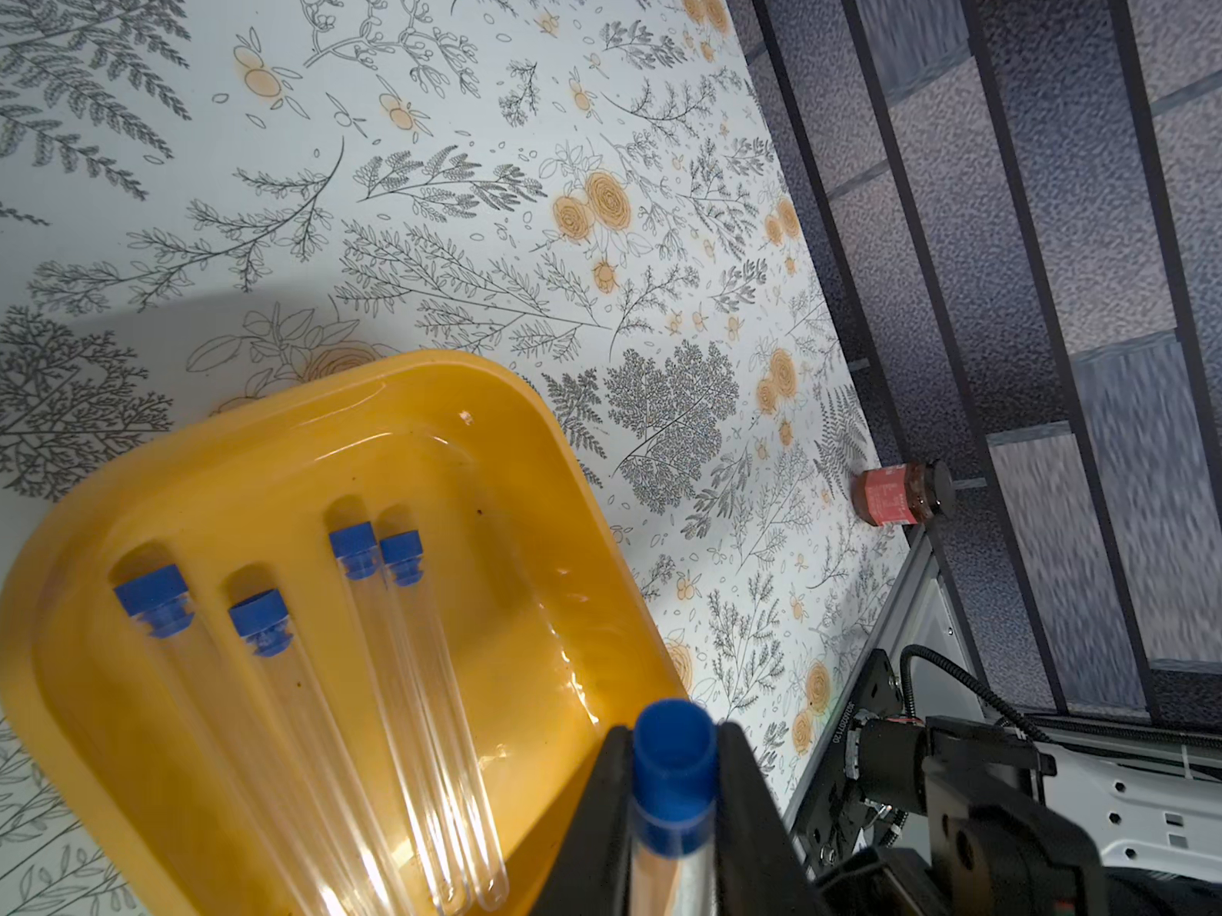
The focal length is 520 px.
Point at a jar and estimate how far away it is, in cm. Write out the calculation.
Position in the image: (904, 494)
Opposite edges: (897, 466), (909, 524)
Apparent span = sqrt((909 - 897)^2 + (524 - 466)^2) = 59 px
Physical span ≈ 5.5 cm
Depth = focal length * physical span / apparent span = 520 * 5.5 / 59 = 48.5 cm
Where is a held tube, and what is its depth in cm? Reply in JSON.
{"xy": [671, 861], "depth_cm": 8.2}
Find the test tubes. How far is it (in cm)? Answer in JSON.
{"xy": [321, 752], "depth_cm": 19.8}
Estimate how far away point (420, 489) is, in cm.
24.2
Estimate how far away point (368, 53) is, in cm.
26.0
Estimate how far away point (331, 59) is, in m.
0.246
